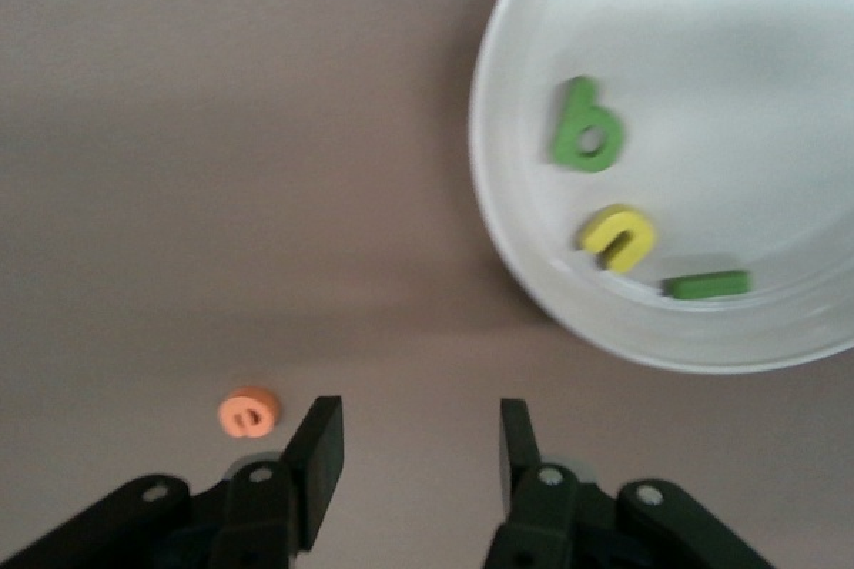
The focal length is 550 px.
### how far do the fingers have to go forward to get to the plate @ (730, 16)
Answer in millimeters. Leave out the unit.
41

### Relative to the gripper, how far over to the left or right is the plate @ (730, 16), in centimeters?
right: 10.5

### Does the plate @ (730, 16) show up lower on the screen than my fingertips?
no

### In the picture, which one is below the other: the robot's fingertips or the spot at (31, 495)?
the spot at (31, 495)

